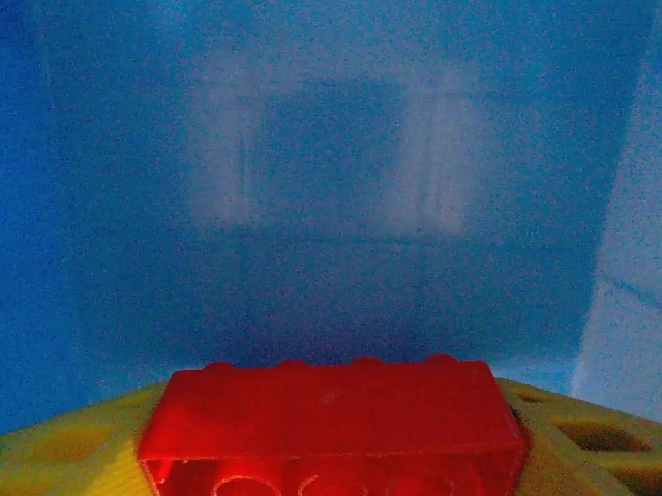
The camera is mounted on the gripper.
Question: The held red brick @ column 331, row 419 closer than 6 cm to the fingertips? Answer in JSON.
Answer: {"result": true}

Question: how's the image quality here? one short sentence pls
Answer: The image is grainy and soft, with a dim blue background.

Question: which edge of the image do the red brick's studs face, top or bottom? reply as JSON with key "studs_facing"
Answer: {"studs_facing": "top"}

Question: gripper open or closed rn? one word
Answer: Closed

